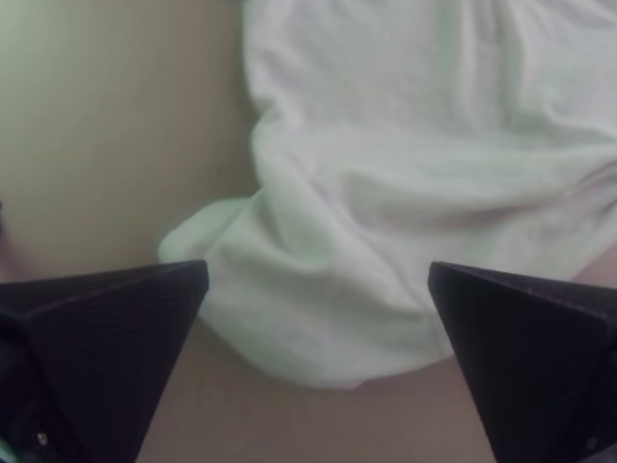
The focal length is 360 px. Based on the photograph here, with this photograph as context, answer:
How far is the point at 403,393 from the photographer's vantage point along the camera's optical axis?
0.20 m

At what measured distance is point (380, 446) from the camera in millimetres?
205

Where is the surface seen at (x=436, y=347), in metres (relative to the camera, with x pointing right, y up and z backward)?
(0.072, -0.068, -0.188)

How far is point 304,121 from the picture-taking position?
200 mm

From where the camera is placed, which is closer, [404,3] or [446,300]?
[446,300]

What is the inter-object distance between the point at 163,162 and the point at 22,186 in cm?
12.9

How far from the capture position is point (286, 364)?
0.639 ft

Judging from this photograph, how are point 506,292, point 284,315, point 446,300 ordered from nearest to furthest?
point 506,292
point 446,300
point 284,315

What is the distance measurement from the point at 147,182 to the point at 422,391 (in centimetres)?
21.3

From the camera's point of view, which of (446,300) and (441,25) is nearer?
(446,300)

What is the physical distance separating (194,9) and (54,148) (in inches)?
5.51

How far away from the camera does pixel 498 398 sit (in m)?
0.07

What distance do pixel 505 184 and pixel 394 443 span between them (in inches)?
7.06

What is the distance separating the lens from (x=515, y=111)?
19.8cm

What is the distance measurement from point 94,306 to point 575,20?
34.5cm

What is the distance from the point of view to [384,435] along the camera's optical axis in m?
0.20

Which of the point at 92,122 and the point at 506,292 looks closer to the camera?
the point at 506,292

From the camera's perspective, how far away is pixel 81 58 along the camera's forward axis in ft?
0.66

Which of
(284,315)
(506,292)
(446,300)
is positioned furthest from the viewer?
(284,315)

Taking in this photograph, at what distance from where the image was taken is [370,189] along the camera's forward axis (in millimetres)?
179

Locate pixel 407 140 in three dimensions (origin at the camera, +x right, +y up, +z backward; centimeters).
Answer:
(5.8, 5.2, -19.9)

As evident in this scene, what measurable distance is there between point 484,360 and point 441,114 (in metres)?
0.16

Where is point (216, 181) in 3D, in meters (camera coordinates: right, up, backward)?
(-0.053, 0.028, -0.202)
